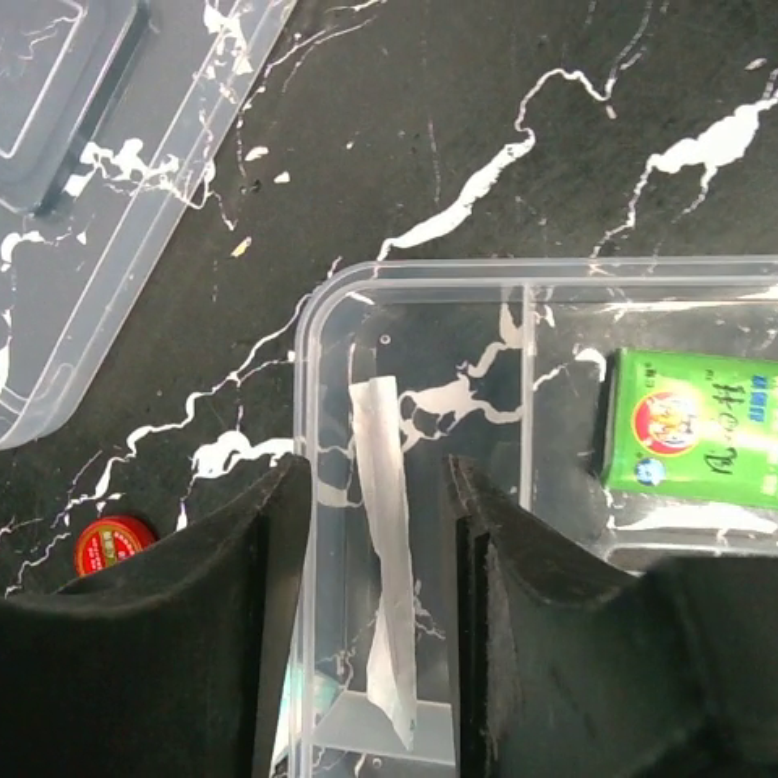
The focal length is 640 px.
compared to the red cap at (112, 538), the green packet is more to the right in this shot.
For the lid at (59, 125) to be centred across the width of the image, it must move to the right.
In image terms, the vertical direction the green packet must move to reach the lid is up.
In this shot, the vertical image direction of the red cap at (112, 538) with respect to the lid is down.
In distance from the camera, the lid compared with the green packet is farther.
